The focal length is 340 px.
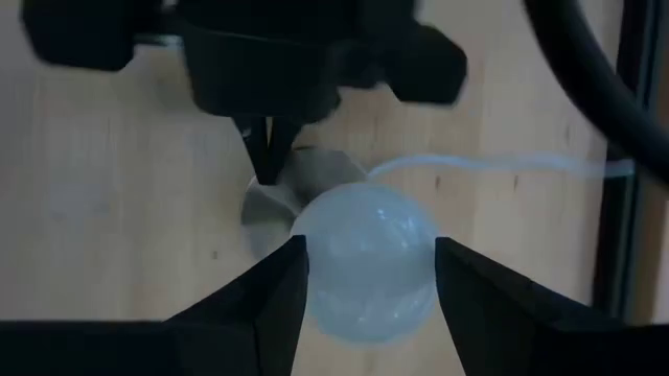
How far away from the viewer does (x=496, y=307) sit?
70 mm

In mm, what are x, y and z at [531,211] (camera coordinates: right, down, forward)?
(166, 20, 289)

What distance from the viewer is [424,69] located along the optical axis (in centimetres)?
15.9

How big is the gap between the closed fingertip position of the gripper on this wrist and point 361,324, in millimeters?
29

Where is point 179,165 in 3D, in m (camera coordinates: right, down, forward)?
(-0.109, -0.016, 0.232)

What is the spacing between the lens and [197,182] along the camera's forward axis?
23.5 cm

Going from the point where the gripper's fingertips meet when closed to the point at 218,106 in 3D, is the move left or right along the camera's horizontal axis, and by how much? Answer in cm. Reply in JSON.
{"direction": "left", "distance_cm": 4.9}

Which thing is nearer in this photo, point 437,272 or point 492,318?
point 492,318

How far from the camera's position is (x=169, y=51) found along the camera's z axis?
0.737ft

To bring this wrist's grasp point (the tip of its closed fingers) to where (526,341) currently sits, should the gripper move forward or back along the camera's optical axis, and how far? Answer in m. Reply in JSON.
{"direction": "back", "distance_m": 0.049}

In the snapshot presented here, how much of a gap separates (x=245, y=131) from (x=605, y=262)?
1.080 ft

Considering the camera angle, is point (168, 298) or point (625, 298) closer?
point (168, 298)

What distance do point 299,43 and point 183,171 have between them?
167mm

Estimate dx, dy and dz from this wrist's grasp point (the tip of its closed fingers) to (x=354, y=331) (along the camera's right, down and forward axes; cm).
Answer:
(-0.5, 3.1, 0.7)

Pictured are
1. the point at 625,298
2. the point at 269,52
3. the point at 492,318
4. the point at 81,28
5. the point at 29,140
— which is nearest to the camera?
the point at 492,318

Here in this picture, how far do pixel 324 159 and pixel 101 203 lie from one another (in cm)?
15.3

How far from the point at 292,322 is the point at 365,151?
186 millimetres

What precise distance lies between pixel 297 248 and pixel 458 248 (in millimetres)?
45

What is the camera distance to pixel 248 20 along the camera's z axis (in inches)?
3.65

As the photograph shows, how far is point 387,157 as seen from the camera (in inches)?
10.25

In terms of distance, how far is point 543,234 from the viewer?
29.3 centimetres

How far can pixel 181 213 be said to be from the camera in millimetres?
235

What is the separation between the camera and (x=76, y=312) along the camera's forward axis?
22.7 centimetres

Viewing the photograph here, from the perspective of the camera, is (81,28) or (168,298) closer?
(81,28)

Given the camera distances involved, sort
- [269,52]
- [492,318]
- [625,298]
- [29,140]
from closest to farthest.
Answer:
[492,318] < [269,52] < [29,140] < [625,298]

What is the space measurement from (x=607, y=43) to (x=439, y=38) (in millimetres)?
234

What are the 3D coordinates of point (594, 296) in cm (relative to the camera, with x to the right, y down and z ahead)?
(23.5, 9.9, 30.7)
